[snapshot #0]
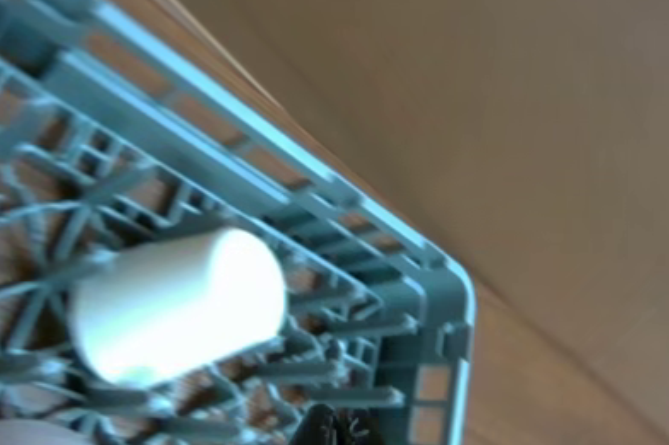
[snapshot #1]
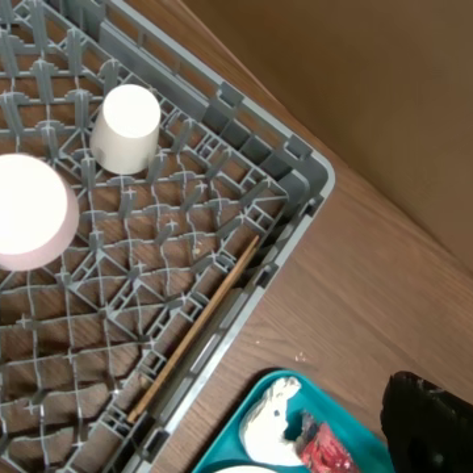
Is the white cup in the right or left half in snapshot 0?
left
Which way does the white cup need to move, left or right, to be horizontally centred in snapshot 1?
right
